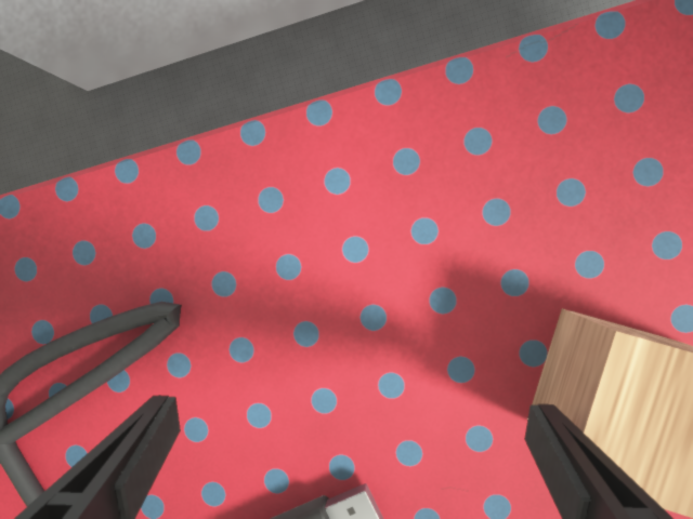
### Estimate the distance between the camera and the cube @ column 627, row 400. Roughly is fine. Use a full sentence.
The camera sees the cube @ column 627, row 400 at a depth of 9 cm.

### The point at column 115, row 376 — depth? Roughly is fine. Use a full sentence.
The depth of the point at column 115, row 376 is 14 cm.

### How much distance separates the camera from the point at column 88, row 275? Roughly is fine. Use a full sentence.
The depth of the point at column 88, row 275 is 14 cm.

